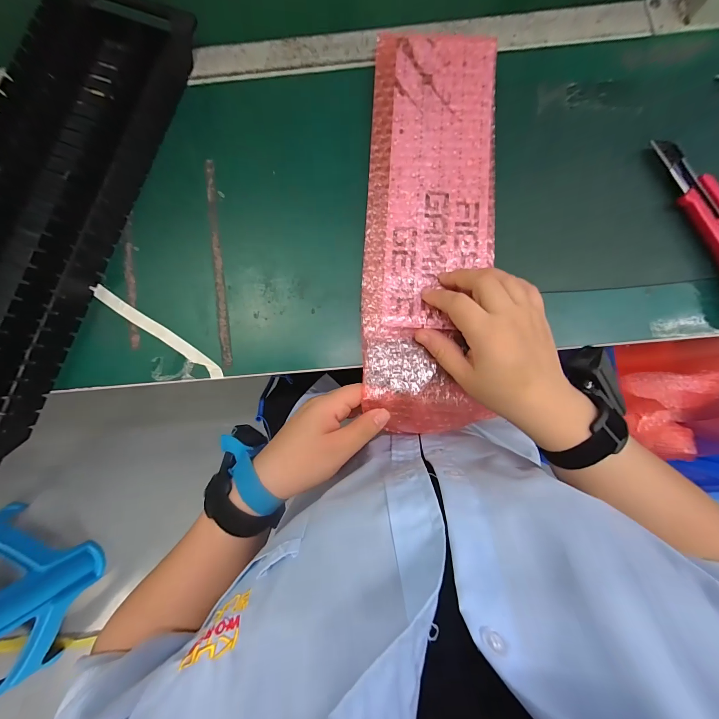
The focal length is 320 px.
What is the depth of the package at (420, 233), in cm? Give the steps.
Endpoints: (430, 34), (425, 433)
True size ≈ 38.0 cm
Apparent size = √((430 − 425)² + (433 − 34)²) = 399 px
Distance = focal length × true size / apparent size = 320 × 38.0 / 399 = 30.5 cm
